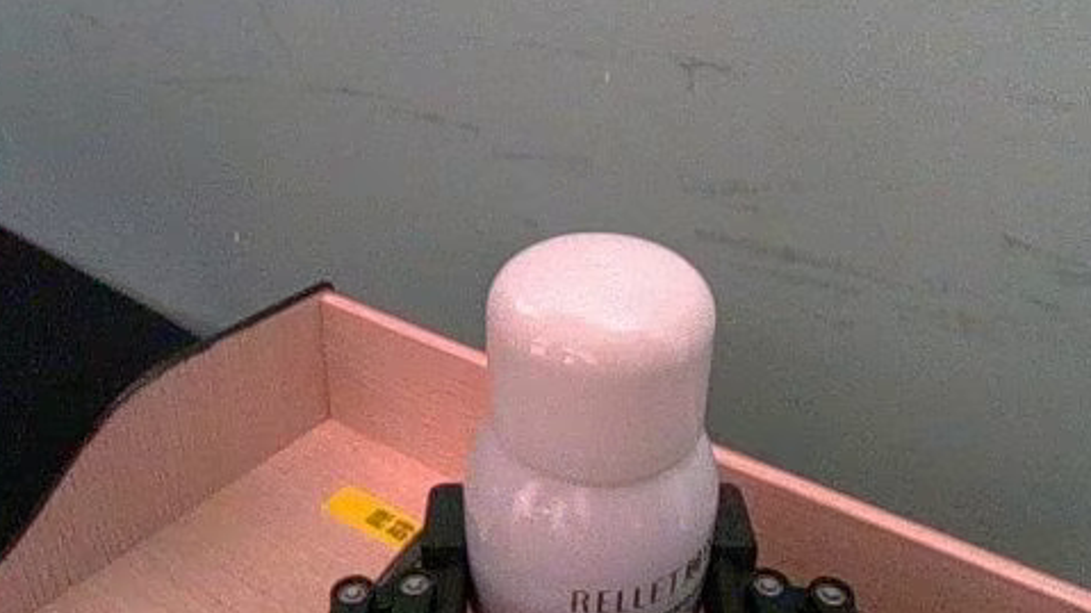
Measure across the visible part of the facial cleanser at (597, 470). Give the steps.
Real span ≈ 3.9 cm
Edge pixels: (465, 474), (713, 468)
Apparent span = √((713 - 465)² + (474 - 468)²) = 248 px
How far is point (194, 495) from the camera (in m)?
0.297
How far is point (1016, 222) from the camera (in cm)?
25.7
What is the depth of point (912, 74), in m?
0.260
